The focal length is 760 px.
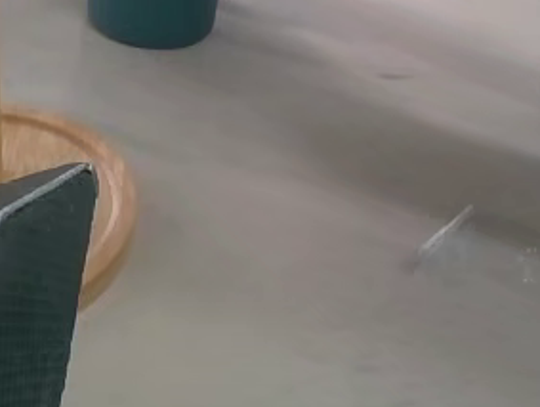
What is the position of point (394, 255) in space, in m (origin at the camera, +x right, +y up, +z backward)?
(0.054, -0.022, -0.326)

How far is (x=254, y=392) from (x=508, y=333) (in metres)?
0.110

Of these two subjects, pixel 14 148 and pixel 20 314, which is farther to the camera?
pixel 14 148

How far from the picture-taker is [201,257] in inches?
12.03

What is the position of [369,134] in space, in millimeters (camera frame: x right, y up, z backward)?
(52, 37, -395)

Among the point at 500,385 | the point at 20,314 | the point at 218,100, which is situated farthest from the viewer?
the point at 218,100

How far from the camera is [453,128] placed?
41.0 cm

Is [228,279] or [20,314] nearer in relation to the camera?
[20,314]

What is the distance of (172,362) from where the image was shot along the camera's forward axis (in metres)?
0.262

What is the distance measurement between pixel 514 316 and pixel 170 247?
14.3cm

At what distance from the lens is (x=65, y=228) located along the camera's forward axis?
9.1cm

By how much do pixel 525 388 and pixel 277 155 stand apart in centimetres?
15.7

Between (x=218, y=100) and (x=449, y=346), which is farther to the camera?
(x=218, y=100)

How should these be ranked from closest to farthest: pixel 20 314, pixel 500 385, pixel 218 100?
1. pixel 20 314
2. pixel 500 385
3. pixel 218 100

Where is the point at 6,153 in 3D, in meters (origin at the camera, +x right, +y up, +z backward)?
(-0.111, 0.021, -0.320)

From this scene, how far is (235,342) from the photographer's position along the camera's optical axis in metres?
0.274

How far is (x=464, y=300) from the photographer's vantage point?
12.31 inches

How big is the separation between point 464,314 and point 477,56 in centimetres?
23.9

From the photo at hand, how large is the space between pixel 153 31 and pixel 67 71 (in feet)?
0.185

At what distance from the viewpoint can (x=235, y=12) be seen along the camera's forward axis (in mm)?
478

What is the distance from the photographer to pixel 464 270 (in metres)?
0.326

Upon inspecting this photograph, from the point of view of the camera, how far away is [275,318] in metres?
0.287

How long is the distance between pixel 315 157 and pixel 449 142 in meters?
0.078
